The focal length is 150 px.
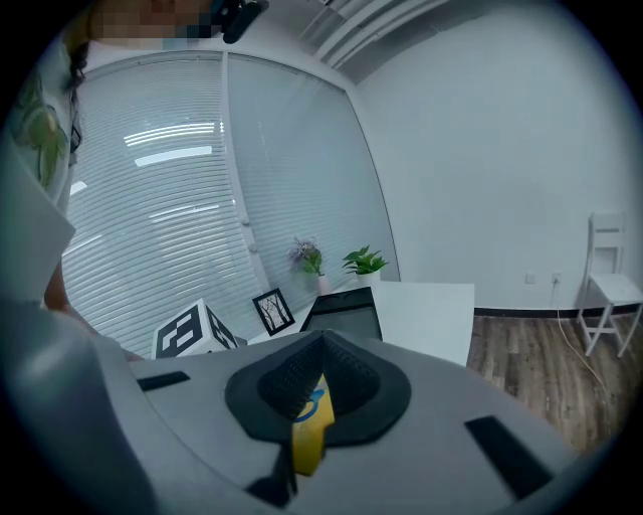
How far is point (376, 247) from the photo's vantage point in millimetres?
1117

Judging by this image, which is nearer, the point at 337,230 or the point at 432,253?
the point at 337,230

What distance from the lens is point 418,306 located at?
0.444 meters

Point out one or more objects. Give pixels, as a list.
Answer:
- yellow box wall (307,434)

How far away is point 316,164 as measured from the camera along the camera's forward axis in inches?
32.09

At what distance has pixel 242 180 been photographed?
56.6cm

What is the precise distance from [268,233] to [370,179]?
97.2 cm

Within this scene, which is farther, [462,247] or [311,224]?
[462,247]

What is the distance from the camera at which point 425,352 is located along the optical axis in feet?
0.884

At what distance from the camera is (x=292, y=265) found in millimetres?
690

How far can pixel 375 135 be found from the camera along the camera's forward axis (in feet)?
3.666

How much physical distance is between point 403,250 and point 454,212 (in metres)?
0.533

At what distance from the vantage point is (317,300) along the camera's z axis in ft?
1.826

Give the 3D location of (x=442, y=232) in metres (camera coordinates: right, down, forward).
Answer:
(0.972, -0.190, 1.038)

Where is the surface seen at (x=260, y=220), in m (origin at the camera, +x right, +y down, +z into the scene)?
(-0.263, -0.151, 0.610)

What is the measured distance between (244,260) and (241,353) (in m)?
0.569

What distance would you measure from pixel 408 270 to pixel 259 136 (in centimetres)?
147.7

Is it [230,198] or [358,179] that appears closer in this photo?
[230,198]
